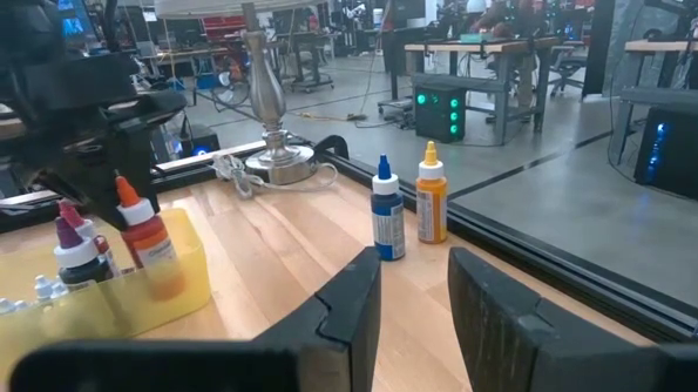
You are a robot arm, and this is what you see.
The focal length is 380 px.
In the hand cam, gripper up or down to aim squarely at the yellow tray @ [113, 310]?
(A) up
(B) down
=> B
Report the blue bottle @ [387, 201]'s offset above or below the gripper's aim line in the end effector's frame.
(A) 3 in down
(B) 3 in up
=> A
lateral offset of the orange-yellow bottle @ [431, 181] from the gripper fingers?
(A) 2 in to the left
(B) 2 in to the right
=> B
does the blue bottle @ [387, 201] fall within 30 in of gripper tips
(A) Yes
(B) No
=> A
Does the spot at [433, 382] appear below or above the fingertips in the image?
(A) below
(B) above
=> A
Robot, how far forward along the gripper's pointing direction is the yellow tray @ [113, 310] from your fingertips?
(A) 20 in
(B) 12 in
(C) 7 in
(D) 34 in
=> C
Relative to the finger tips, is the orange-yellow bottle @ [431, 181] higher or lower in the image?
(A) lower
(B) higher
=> B
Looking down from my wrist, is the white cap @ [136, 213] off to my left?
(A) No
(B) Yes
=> B
